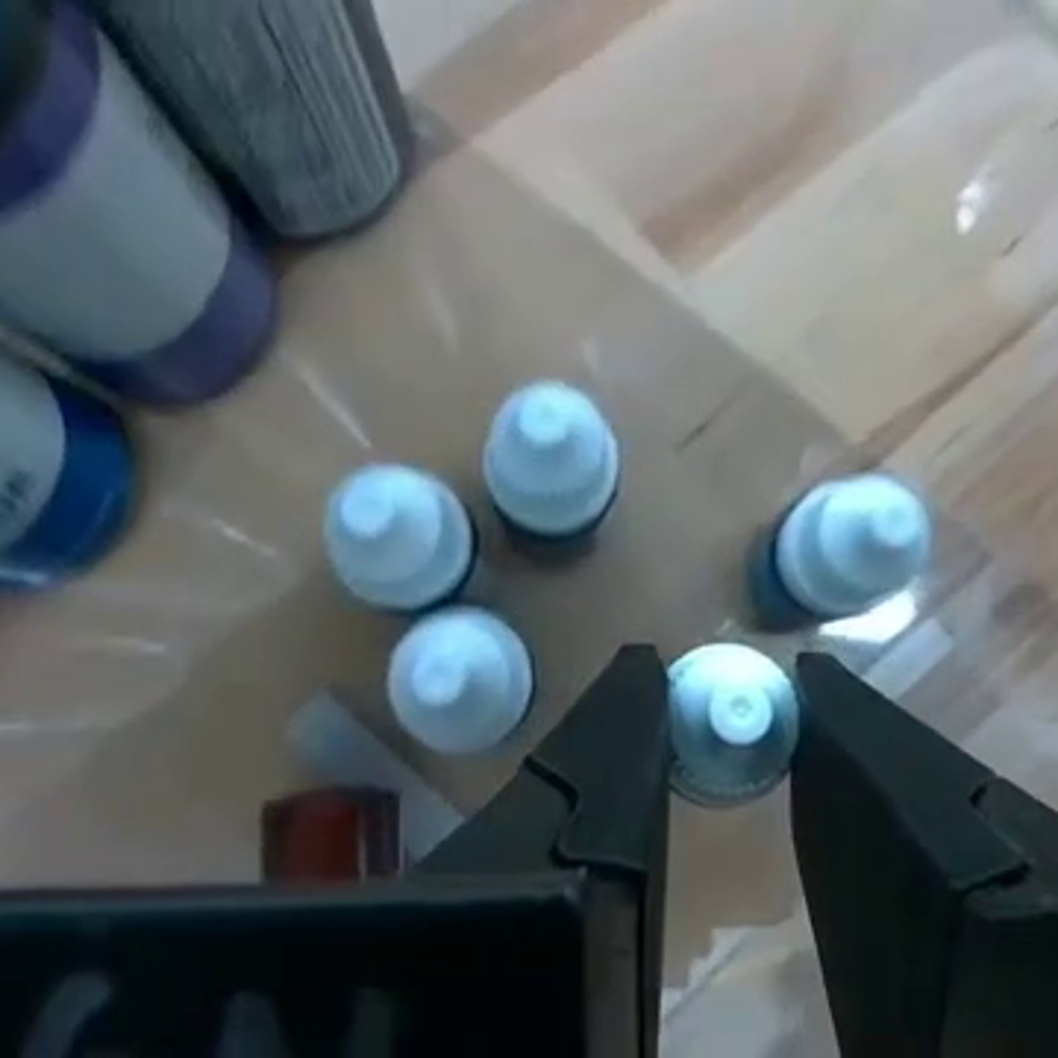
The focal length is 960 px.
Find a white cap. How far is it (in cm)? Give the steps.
Location: (459, 686)
Edges: (459, 609), (459, 753)
Apparent size = 753 - 609 = 144 px
Actual size ≈ 1.7 cm
Depth = focal length × actual size / apparent size = 960 × 1.7 / 144 = 11.3 cm
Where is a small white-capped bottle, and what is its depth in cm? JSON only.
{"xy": [401, 527], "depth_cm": 11.1}
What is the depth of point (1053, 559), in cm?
16.4
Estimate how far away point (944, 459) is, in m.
0.166
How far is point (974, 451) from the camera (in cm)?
16.6
